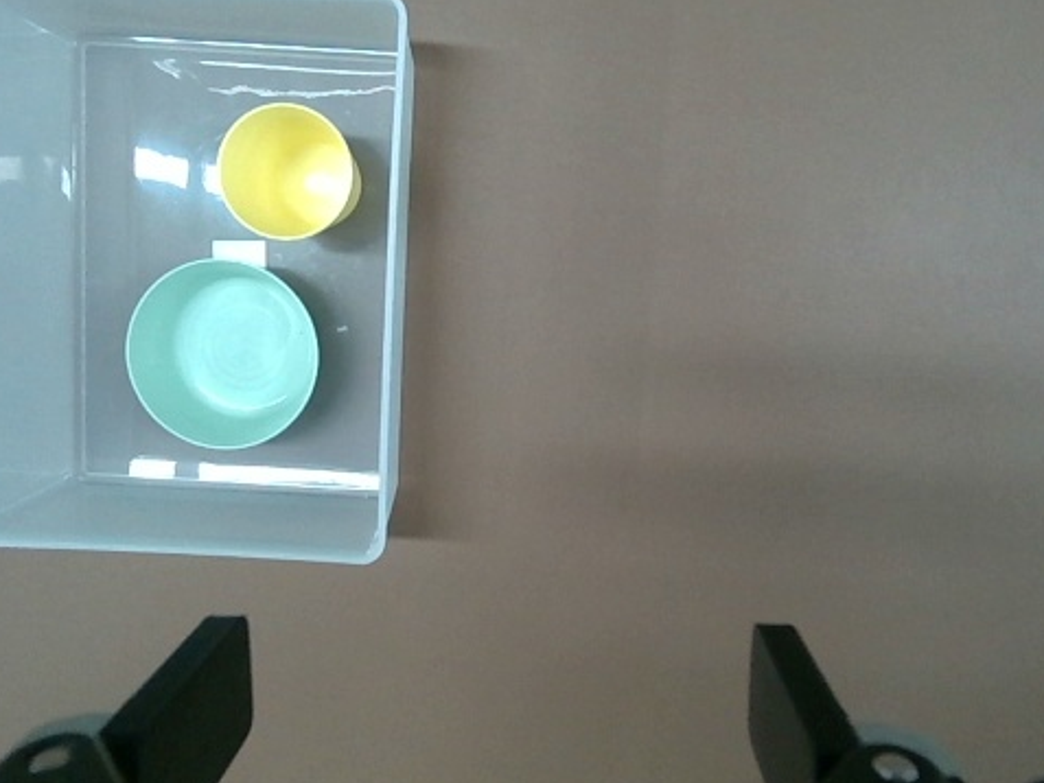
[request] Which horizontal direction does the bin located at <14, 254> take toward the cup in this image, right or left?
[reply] Right
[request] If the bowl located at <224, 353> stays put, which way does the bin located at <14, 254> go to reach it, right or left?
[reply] Right
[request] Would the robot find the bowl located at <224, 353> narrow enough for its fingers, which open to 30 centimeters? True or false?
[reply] True
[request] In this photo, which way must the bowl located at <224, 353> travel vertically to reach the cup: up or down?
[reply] Up
